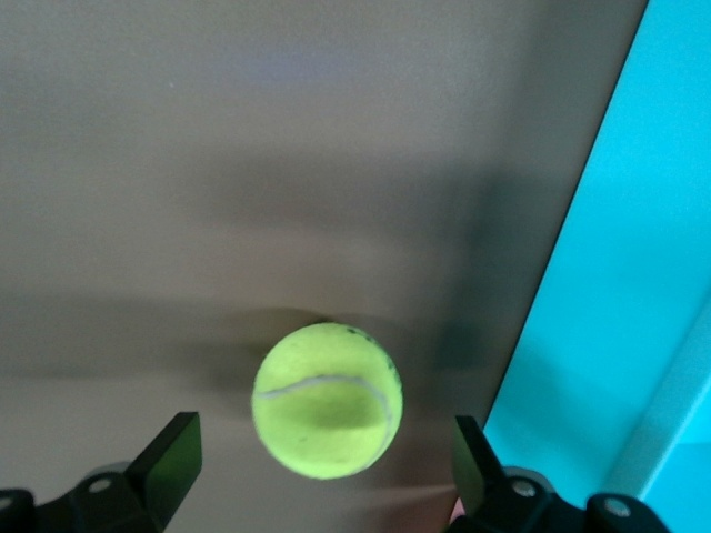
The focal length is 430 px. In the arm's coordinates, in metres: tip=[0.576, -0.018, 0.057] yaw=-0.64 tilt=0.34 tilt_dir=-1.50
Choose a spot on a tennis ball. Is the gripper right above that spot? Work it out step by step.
Tennis ball: pixel (328, 401)
Going straight down, the gripper lands at: (327, 413)
Offset right in the image: about 0.001 m
Offset up in the image: about 0.005 m
Image right, in the arm's axes = (cos(yaw), sin(yaw)) = (cos(-0.64), sin(-0.64)) = (0.802, -0.597)
Image up, in the arm's axes = (-sin(yaw), cos(yaw)) = (0.597, 0.802)
Move = offset right * image right + offset up * image up = 0.001 * (0.802, -0.597) + 0.005 * (0.597, 0.802) = (0.004, 0.003) m
Target = tip + move = (0.576, -0.018) + (0.004, 0.003) = (0.580, -0.015) m
Length of the move = sqrt(0.004^2 + 0.003^2) = 0.005 m
Lined up (within 0.02 m)? 0.005 < 0.02, so yes
